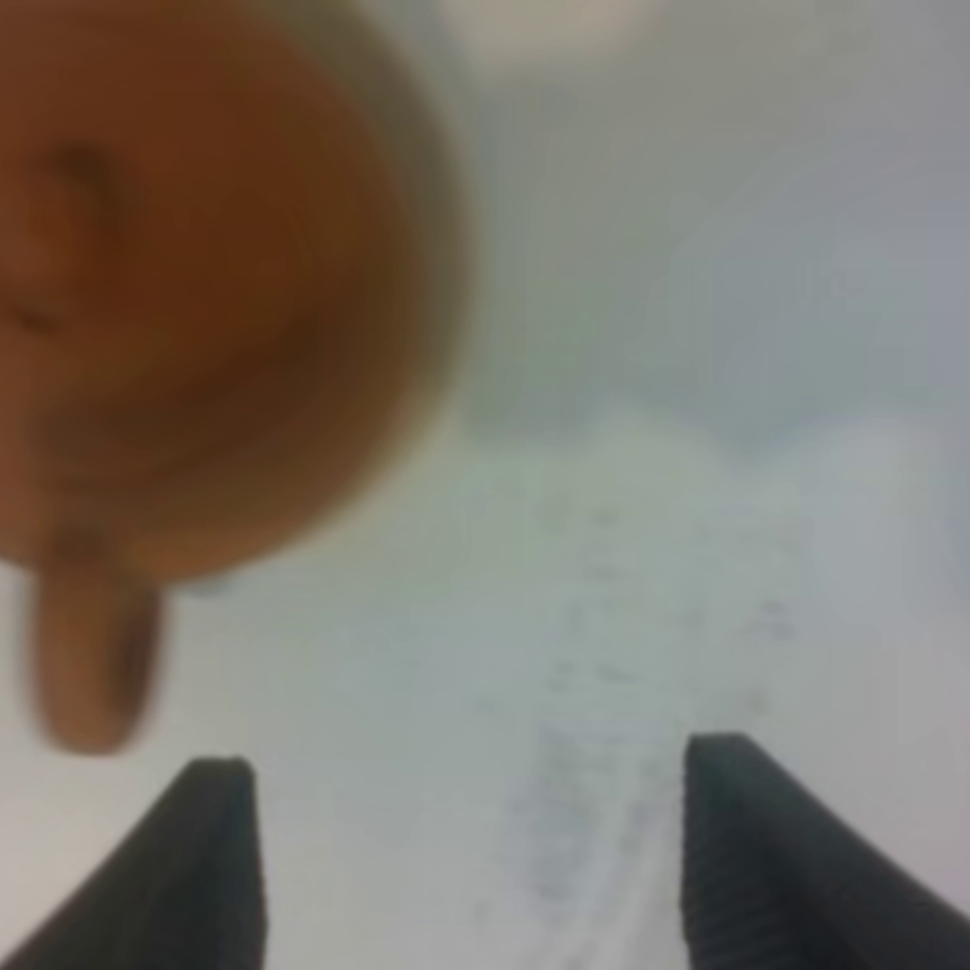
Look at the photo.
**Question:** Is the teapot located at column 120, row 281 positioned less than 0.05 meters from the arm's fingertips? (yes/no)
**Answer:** No.

